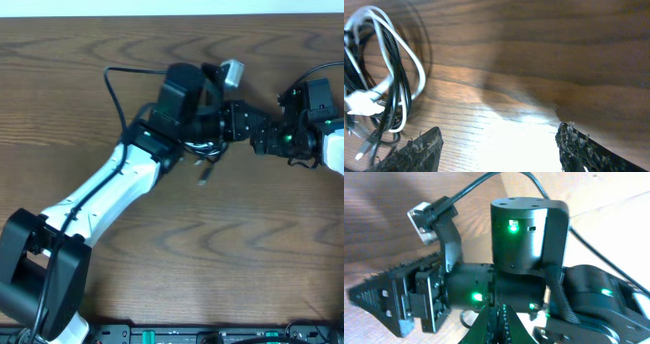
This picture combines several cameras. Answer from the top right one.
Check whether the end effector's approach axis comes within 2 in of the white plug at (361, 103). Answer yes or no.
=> No.
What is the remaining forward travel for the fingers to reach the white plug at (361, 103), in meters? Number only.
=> 0.058
